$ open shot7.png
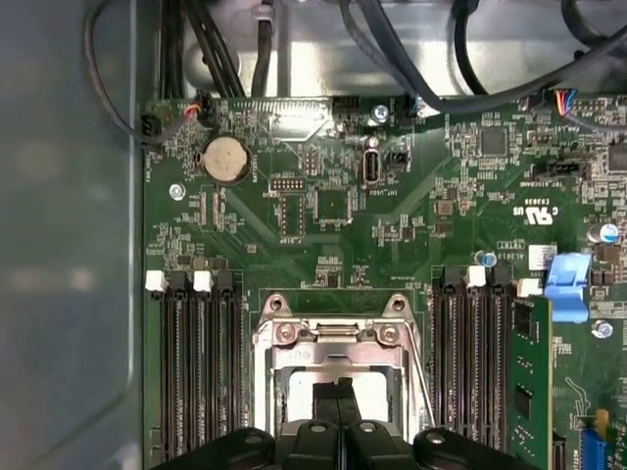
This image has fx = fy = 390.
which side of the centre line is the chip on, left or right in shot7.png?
Right

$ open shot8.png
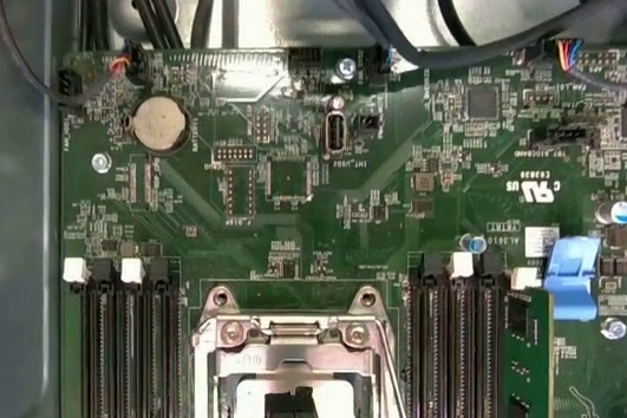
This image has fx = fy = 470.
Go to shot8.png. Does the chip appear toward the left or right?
Right

